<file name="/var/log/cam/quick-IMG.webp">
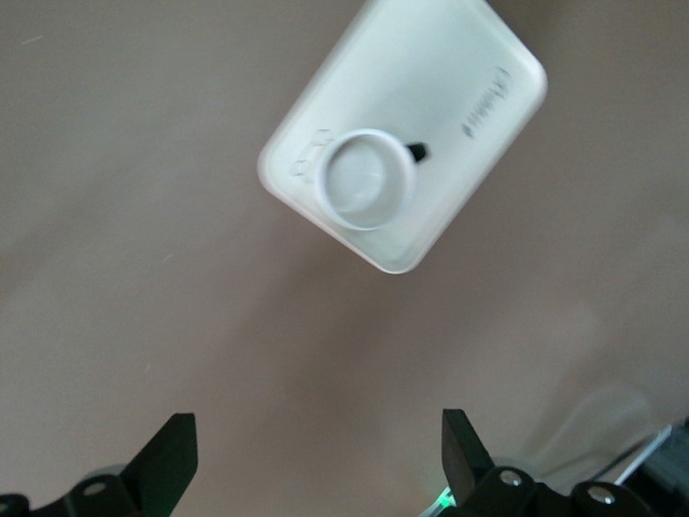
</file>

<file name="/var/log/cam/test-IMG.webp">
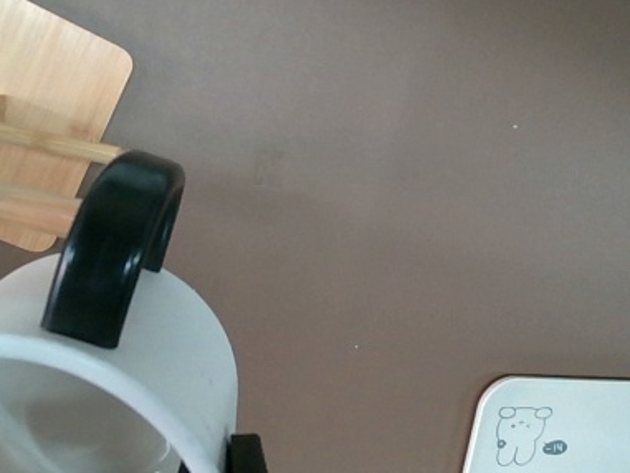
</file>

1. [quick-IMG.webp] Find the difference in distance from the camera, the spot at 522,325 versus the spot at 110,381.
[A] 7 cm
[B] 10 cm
B
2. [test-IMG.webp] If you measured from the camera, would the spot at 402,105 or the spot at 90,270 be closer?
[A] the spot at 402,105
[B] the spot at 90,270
B
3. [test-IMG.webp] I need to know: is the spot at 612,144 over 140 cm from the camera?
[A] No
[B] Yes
A
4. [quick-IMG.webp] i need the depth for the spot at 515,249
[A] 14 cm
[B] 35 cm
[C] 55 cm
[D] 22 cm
C
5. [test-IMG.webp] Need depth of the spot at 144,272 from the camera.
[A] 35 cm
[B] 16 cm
B
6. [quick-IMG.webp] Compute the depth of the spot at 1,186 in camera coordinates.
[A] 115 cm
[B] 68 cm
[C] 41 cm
C
